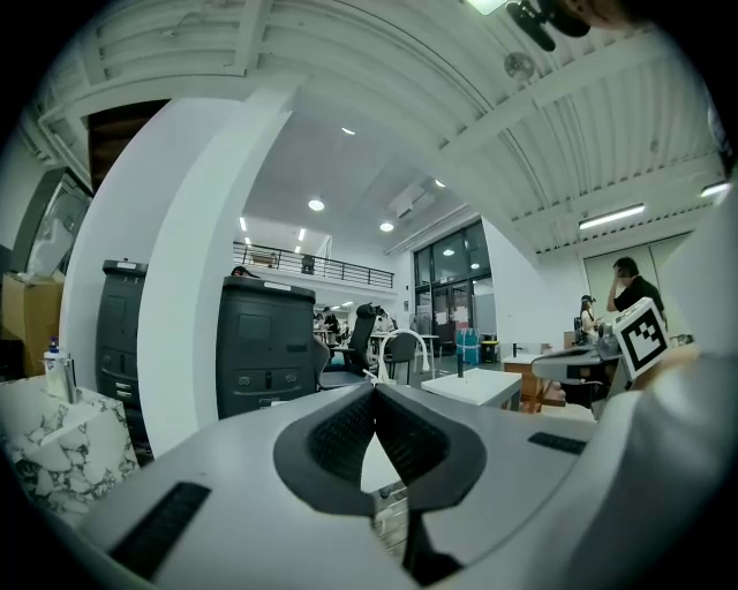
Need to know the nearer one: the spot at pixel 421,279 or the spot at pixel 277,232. the spot at pixel 277,232
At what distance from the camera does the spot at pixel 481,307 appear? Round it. 478 centimeters
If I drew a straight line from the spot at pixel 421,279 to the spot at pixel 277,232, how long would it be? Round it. 580 centimeters
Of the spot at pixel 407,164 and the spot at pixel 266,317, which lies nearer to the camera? the spot at pixel 266,317
